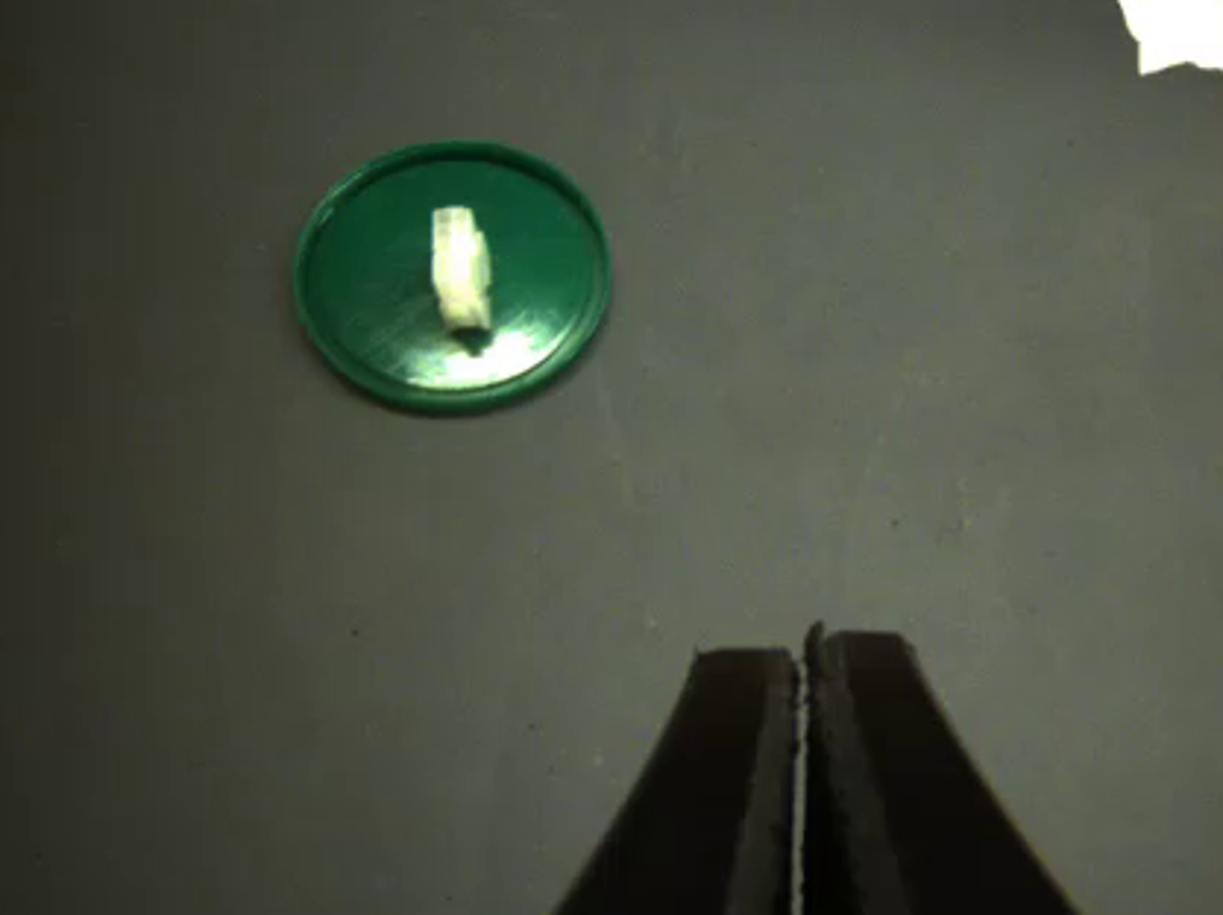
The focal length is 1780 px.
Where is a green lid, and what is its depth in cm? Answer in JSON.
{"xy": [535, 280], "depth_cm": 40.1}
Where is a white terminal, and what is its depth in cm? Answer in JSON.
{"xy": [456, 274], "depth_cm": 37.5}
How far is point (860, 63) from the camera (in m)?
0.434
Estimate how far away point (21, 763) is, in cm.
35.3
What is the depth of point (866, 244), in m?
0.414
